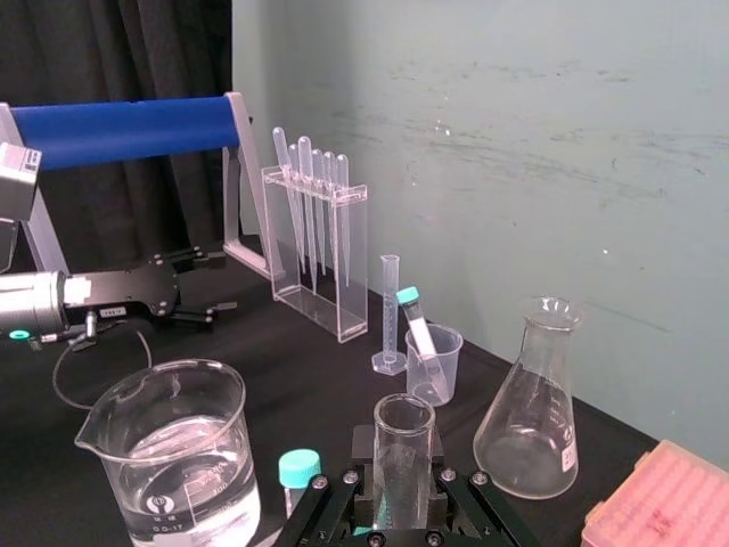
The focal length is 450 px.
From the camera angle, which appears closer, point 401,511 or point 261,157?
point 401,511

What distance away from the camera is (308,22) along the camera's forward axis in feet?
3.37

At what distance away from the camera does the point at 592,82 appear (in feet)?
1.96

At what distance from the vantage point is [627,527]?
0.28 metres

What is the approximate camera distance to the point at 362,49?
3.002 feet

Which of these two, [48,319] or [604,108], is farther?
[604,108]

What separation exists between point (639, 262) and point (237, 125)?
1.966ft

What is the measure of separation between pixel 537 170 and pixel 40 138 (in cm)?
66.1

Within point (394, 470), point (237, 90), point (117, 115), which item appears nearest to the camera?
point (394, 470)

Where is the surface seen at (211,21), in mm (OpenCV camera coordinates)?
(-366, -603, 1033)

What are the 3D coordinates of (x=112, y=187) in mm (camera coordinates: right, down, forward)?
(-586, -213, 1017)

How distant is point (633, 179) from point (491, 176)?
0.23 meters

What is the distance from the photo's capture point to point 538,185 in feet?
2.31

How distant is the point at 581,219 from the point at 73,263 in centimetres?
112.9

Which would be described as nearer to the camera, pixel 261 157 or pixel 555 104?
pixel 555 104

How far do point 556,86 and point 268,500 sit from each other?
637 mm

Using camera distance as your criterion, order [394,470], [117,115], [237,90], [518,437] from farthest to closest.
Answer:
[237,90] > [117,115] > [518,437] > [394,470]

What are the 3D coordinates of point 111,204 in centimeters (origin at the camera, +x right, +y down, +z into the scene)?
(-59.9, -17.7, 103.4)

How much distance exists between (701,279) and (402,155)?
0.56m

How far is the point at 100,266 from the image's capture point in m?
1.11

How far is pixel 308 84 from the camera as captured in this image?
3.588 ft

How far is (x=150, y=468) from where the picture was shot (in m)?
0.25

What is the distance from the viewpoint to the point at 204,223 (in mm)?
957
